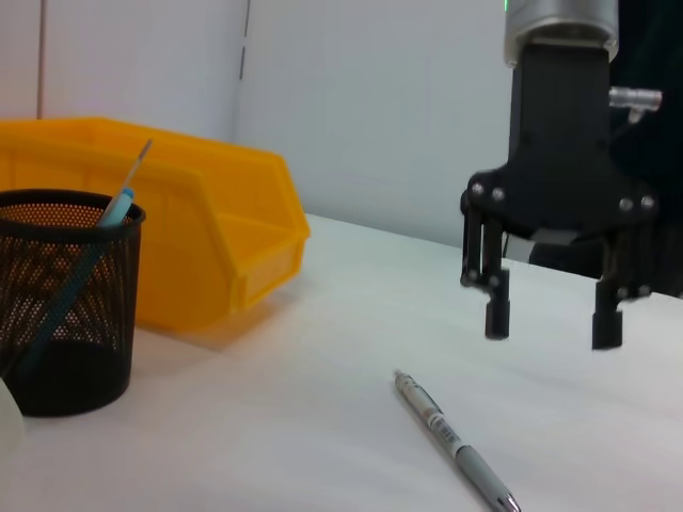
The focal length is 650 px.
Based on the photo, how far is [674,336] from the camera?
624 millimetres

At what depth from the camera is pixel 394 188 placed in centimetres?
88.2

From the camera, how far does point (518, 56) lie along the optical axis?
32.8cm

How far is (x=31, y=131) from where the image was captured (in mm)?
512

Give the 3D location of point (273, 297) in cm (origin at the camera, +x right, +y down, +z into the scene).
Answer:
(-5.2, 3.3, 56.2)

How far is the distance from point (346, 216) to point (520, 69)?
1.963 feet

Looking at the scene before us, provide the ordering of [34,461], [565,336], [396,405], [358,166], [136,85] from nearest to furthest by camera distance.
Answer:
[34,461]
[396,405]
[565,336]
[136,85]
[358,166]

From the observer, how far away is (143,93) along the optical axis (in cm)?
69.4

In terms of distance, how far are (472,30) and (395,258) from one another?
12.05 inches

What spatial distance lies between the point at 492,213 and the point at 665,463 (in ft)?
0.687

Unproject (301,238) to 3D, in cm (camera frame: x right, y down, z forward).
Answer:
(-2.6, -1.7, 53.5)

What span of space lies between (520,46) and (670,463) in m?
0.265

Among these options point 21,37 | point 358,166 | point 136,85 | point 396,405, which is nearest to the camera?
point 396,405

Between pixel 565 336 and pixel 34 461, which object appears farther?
pixel 565 336

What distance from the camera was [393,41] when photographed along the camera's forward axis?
83.5cm

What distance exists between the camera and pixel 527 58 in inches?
12.54

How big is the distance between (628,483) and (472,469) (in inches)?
3.84

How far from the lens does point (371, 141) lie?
0.876m

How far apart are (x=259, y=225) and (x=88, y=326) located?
0.748 ft

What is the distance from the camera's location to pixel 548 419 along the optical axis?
0.425 m

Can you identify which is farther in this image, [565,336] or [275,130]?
[275,130]

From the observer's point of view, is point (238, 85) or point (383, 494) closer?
point (383, 494)

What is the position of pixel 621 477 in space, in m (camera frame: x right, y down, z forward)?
(0.164, 0.125, 0.374)
